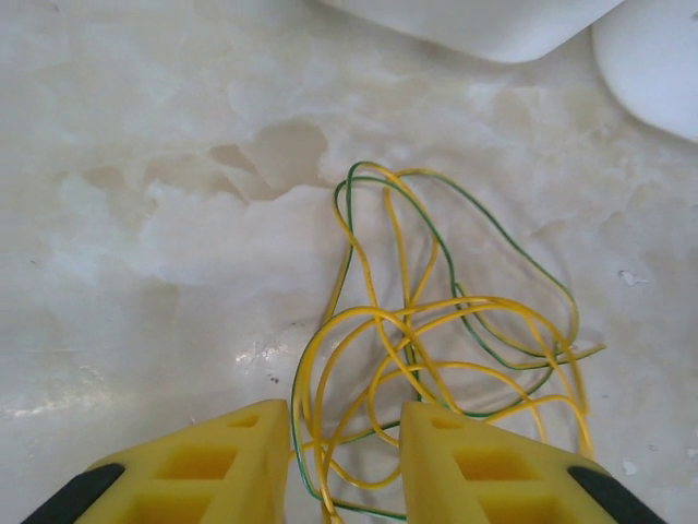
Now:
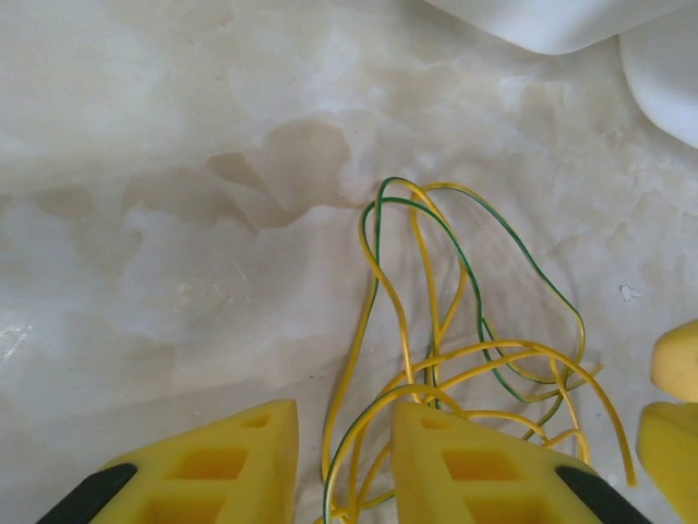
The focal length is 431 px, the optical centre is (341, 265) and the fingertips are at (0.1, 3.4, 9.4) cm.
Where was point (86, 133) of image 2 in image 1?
[121, 131]
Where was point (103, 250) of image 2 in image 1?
[128, 211]
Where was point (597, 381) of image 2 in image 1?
[597, 360]
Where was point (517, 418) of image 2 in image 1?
[501, 377]
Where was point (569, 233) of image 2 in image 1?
[554, 218]
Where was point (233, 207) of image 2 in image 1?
[229, 185]
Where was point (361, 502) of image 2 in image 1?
[337, 435]
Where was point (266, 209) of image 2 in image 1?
[256, 186]
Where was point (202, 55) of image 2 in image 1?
[207, 76]
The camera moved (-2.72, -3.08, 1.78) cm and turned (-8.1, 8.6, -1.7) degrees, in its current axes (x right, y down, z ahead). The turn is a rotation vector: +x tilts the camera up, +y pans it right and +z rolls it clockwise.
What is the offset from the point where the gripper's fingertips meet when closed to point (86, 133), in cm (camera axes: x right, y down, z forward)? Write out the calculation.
Match in image 1: (121, 131)
Lens distortion: small
Without the rotation = (121, 131) rotated by (8.1, -8.6, 1.7) degrees = (20, 34)
Disparity in y = 34 − 133 = -99 px
Pixels from centre = 34 − 265 = -231 px
Depth = (focal length × move down − pixels from centre × move ahead) / disparity = (431 × (-3.08) − (-231) × 1.78) / (-99) = (-1327.48 − (-411.18)) / (-99) = -916.3 / (-99) = 9.3 cm
Right of the camera = (x − centre x) × depth / focal length = (86 − 341) × 9.3 / 431 = -5.5 cm
Down from the camera = (y − centre y) × depth / focal length = (133 − 265) × 9.3 / 431 = -2.8 cm
From the fingertips = (right, down, depth) − fingertips = (-5.5, -2.8, 9.3) − (0.1, 3.4, 9.4) = (-5.6, -6.2, -0.1) cm
Between the fingers? no
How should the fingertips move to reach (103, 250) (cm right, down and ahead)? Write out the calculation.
Match in image 1: (128, 211)
Lens distortion: small
Without the rotation = (128, 211) rotated by (8.1, -8.6, 1.7) degrees = (35, 131)
Disparity in y = 131 − 250 = -119 px
Pixels from centre = 131 − 265 = -134 px
Depth = (focal length × move down − pixels from centre × move ahead) / disparity = (431 × (-3.08) − (-134) × 1.78) / (-119) = (-1327.48 − (-238.52)) / (-119) = -1088.96 / (-119) = 9.2 cm
Right of the camera = (x − centre x) × depth / focal length = (103 − 341) × 9.2 / 431 = -5.1 cm
Down from the camera = (y − centre y) × depth / focal length = (250 − 265) × 9.2 / 431 = -0.3 cm
From the fingertips = (right, down, depth) − fingertips = (-5.1, -0.3, 9.2) − (0.1, 3.4, 9.4) = (-5.2, -3.7, -0.2) cm
Between the fingers? no
